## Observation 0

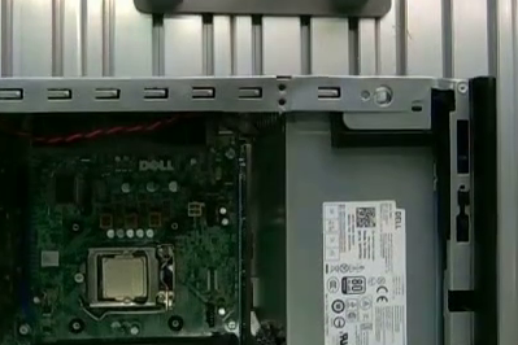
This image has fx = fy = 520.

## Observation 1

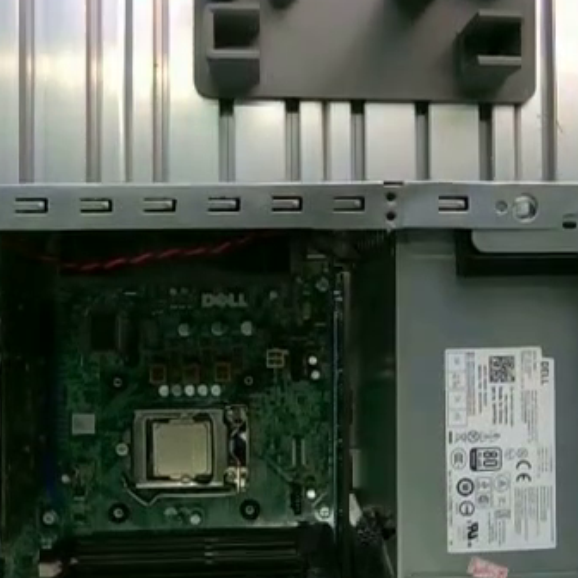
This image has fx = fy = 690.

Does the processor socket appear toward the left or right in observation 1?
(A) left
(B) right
A
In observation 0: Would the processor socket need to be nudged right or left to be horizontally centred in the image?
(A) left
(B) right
B
